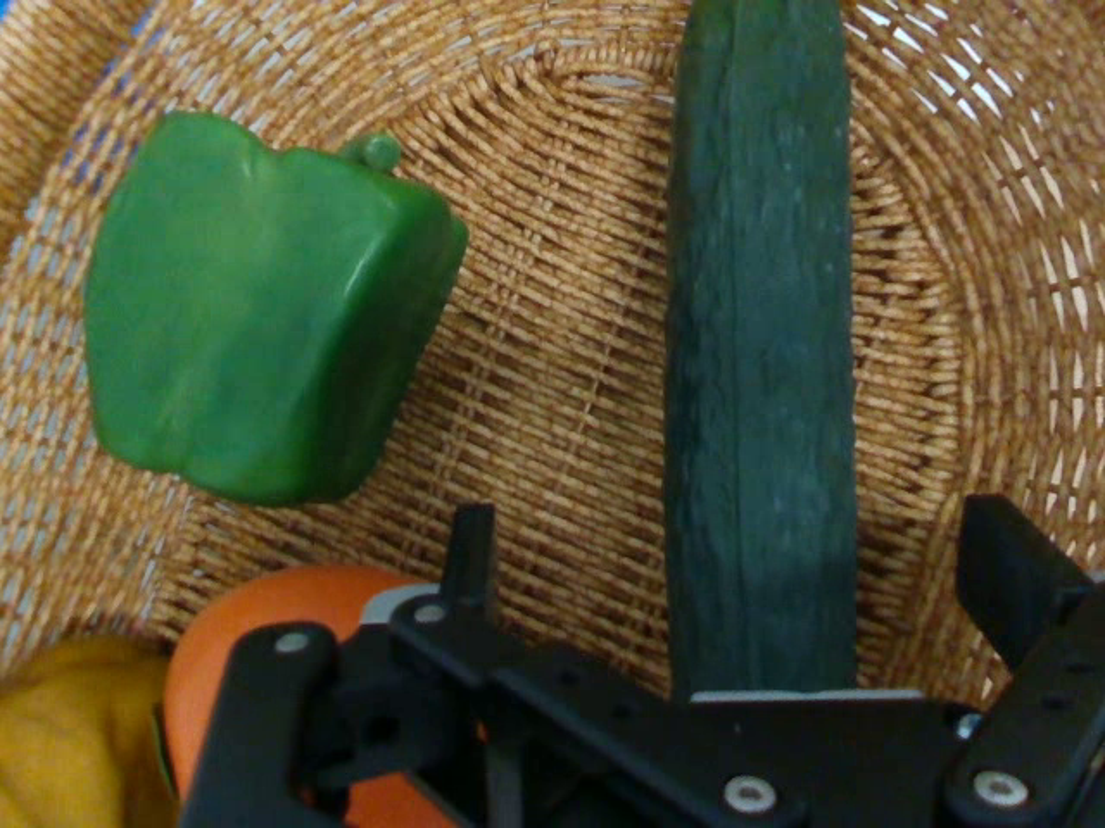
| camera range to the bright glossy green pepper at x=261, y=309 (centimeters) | 21 |
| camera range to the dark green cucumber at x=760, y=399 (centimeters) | 20 |
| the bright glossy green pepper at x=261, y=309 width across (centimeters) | 7 |
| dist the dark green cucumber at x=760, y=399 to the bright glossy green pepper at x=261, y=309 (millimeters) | 98 |
